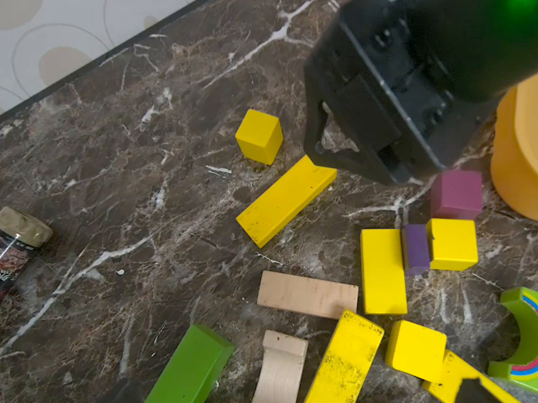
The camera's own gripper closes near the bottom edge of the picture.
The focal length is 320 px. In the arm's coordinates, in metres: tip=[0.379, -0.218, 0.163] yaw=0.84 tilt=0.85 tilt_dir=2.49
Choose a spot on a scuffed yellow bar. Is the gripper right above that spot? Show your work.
Scuffed yellow bar: pixel (335, 386)
Spot straight below the gripper: (318, 369)
Offset right in the image ≈ 0.012 m
Offset up in the image ≈ -0.010 m
Image right, in the arm's axes = (cos(yaw), sin(yaw)) = (cos(0.84), sin(0.84)) = (0.667, 0.745)
Image up, in the arm's axes = (-sin(yaw), cos(yaw)) = (-0.745, 0.667)
Move = offset right × image right + offset up × image up = 0.012 × (0.667, 0.745) + (-0.010) × (-0.745, 0.667) = (0.015, 0.002) m
New position = tip + move = (0.379, -0.218) + (0.015, 0.002) = (0.394, -0.216) m
Distance to move = √(0.015² + 0.002²) = 0.015 m
Lined up (within 0.02 m)? 0.015 < 0.02, so yes
